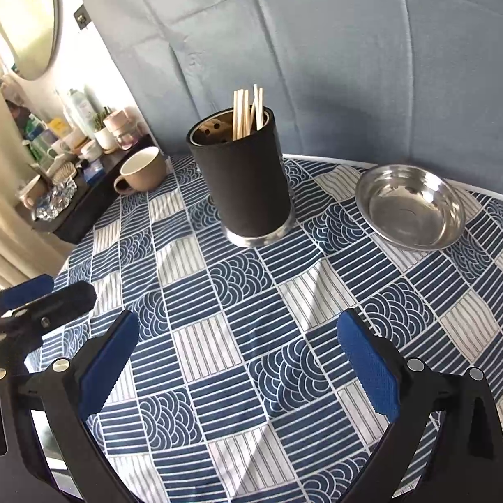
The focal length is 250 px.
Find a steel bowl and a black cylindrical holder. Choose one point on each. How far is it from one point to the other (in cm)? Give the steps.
Steel bowl: at (410, 205), depth ≈ 31.2 cm
Black cylindrical holder: at (243, 173), depth ≈ 27.3 cm
Offset across the image ≈ 25.5 cm
Depth offset = 31.2 − 27.3 = 3.9 cm
Straight-line distance = √(offset across the image² + depth offset²) = √(25.5² + 3.9²) = 25.8 cm
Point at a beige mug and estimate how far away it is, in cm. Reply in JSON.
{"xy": [143, 171], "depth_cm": 48.5}
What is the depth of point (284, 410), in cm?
21.3
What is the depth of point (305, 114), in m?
0.37
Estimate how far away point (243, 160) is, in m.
0.26
